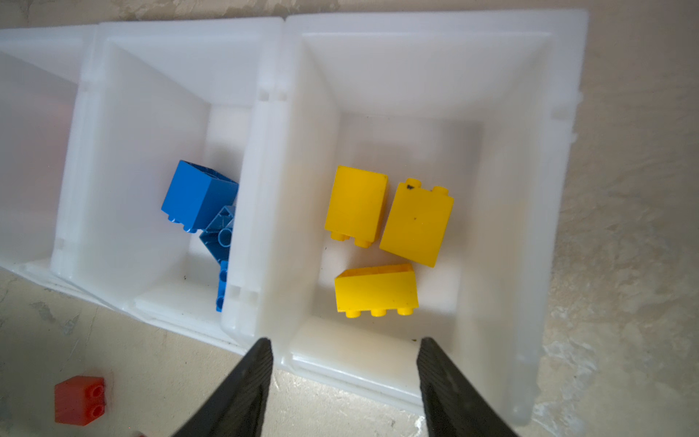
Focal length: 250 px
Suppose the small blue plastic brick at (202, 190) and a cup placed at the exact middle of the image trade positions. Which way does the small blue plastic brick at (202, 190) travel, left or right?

right

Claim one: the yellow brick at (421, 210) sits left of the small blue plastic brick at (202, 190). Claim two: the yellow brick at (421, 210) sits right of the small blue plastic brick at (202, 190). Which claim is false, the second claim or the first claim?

the first claim

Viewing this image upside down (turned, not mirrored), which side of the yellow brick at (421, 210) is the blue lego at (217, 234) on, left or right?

right

